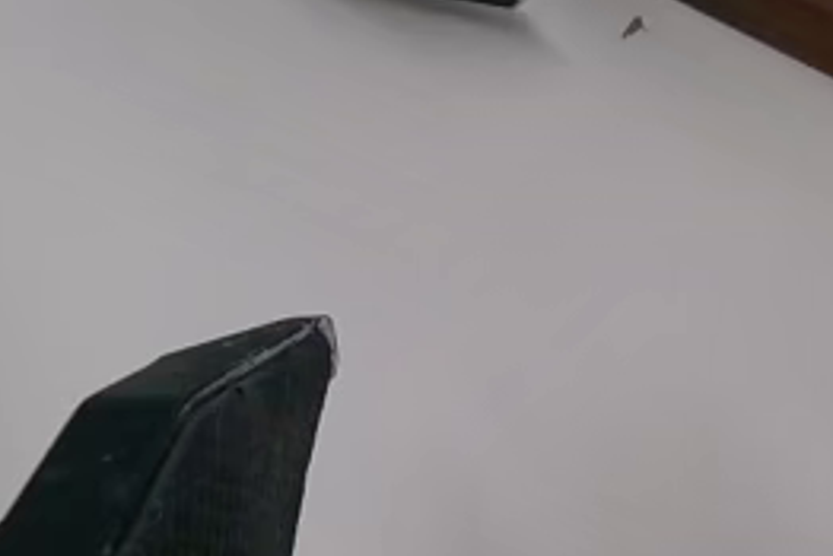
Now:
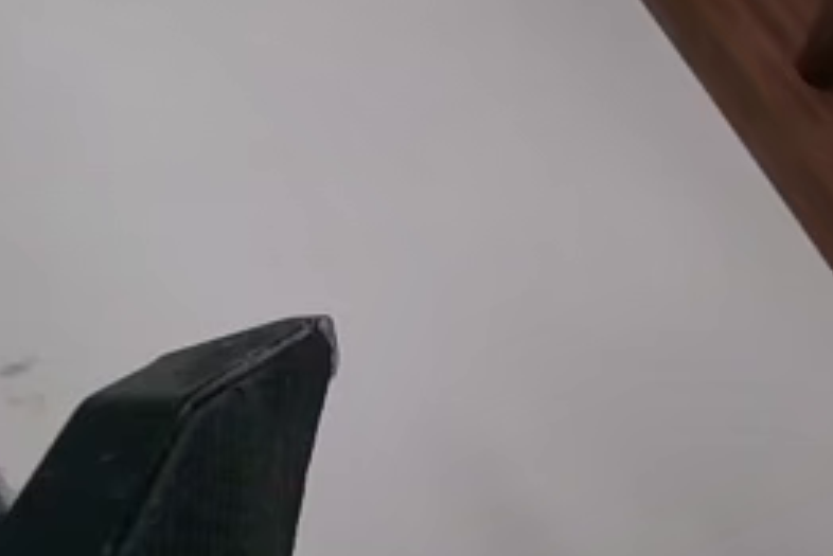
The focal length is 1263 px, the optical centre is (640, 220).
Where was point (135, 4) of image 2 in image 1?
[103, 167]
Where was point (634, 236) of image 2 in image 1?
[547, 425]
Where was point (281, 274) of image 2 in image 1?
hidden
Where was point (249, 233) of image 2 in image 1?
hidden
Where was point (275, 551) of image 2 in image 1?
on the gripper
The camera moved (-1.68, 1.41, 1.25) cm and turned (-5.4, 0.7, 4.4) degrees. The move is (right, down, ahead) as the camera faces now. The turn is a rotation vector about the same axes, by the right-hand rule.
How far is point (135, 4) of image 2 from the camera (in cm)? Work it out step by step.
In image 1: (103, 167)
Lens distortion: small
Corrected for the turn = (103, 167) rotated by (5.4, -0.7, -4.4) degrees = (74, 89)
Parallax in y = 89 - 4 = 85 px
Pixels from centre = 89 - 220 = -131 px
Depth = (focal length * move down - pixels from centre * move ahead) / parallax = (1263 * 1.41 - (-131) * 1.25) / 85 = (1780.83 - (-163.75)) / 85 = 1944.58 / 85 = 22.9 cm
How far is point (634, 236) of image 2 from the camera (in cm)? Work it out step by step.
In image 1: (547, 425)
Lens distortion: small
Corrected for the turn = (547, 425) rotated by (5.4, -0.7, -4.4) degrees = (544, 312)
Parallax in x = 544 - 634 = -90 px
Pixels from centre = 544 - 640 = -96 px
Depth = (focal length * move right - pixels from centre * move ahead) / parallax = (1263 * (-1.68) - (-96) * 1.25) / (-90) = (-2121.84 - (-120)) / (-90) = -2001.84 / (-90) = 22.2 cm
